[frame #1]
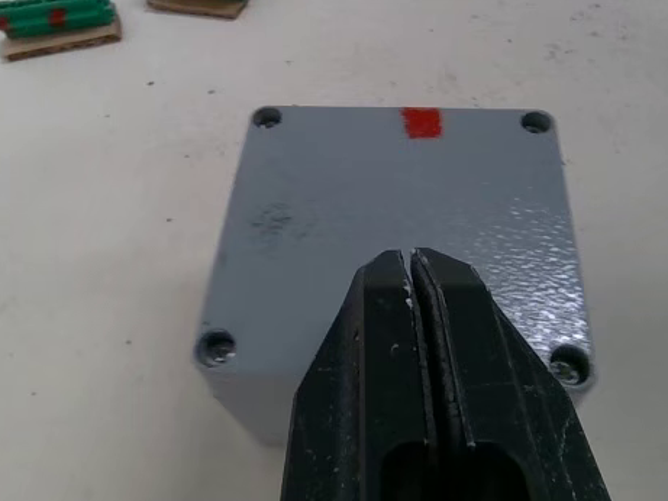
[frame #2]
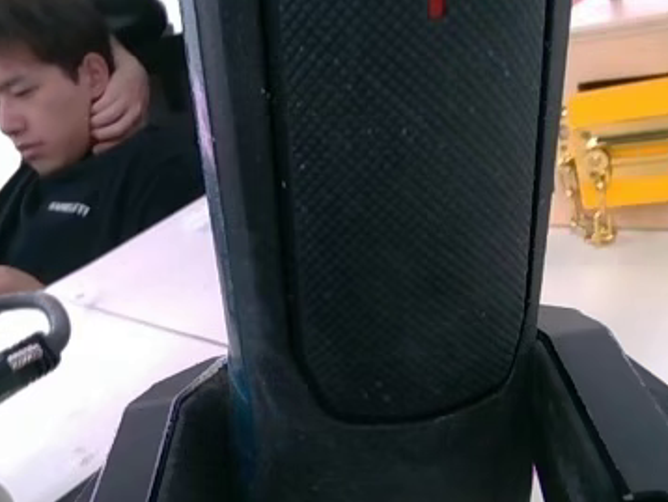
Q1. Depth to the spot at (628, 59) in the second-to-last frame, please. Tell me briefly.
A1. 0.220 m.

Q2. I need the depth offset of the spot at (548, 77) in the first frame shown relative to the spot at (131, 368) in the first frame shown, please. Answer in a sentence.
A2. The spot at (548, 77) in the first frame shown is farther by 0.055 m.

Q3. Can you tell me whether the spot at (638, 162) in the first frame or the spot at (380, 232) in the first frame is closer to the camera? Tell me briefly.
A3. the spot at (380, 232) in the first frame

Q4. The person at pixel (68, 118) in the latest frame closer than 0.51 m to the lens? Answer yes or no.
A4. no

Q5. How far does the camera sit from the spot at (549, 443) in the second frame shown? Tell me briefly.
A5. Roughly 0.077 m from the viewpoint.

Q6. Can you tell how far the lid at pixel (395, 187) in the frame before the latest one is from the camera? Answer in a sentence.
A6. It's about 0.125 m away.

